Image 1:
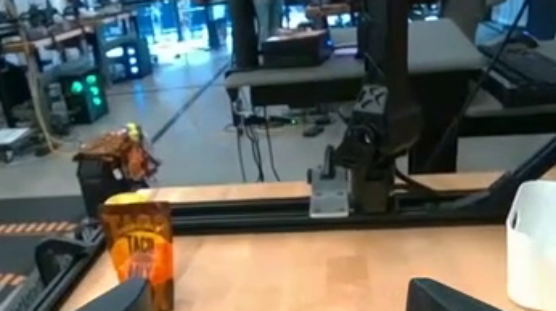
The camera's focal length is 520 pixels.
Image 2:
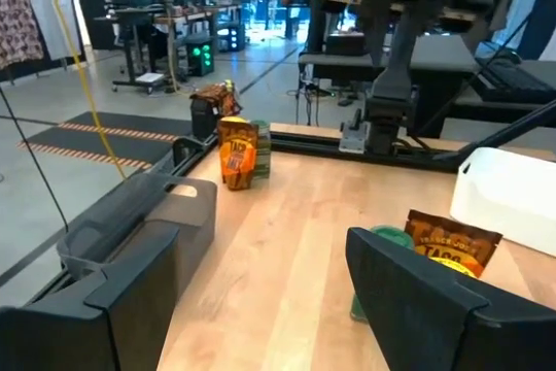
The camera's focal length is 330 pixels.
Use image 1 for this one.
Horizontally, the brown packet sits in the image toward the left.
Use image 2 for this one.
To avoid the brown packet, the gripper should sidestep left.
